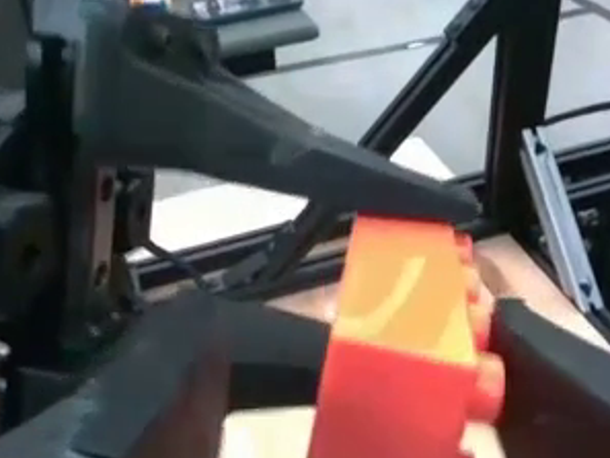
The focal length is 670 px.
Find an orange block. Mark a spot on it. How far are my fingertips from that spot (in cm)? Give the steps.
Where the fingertips would meet: pixel (359, 328), depth: about 11.0 cm
Orange block: pixel (411, 383), depth: about 8.5 cm
Forward = object depth - fingertip depth = 8.5 - 11.0 = -2.5 cm
Right of the fingertips: about 0.4 cm
Down from the fingertips: about 0.3 cm
Distance = sqrt(forward^2 + right^2 + down^2) = sqrt((-2.5)^2 + 0.4^2 + 0.3^2) = 2.5 cm
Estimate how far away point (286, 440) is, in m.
0.46
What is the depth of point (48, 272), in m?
0.14
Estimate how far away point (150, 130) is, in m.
0.13
